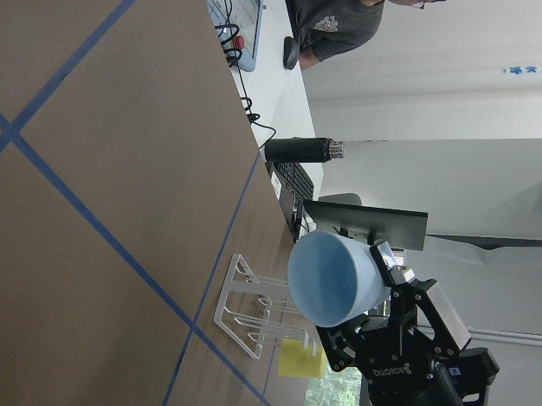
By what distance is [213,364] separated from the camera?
2.274 ft

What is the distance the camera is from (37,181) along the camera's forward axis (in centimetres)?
36.7

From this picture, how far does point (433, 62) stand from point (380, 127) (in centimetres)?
64.4

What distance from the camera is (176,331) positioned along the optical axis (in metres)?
0.585

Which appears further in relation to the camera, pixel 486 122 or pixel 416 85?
pixel 416 85

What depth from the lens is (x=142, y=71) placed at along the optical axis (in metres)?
0.499

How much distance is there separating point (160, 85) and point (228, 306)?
41.0cm

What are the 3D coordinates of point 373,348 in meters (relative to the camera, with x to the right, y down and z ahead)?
(0.112, 0.159, 0.439)

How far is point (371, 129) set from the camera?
8.106 ft

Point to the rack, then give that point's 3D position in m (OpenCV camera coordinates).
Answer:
[247, 307], at (-0.049, 0.215, 0.823)

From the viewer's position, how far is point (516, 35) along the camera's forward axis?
7.847 feet

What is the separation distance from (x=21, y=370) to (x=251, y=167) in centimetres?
55.5

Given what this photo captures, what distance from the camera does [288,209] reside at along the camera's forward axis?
1188 mm

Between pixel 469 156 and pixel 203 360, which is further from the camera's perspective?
pixel 469 156

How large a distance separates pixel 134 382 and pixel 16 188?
286mm

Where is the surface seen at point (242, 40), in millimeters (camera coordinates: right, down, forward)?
(-62, -360, 893)

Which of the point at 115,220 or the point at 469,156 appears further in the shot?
the point at 469,156

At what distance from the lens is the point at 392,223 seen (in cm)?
107.3
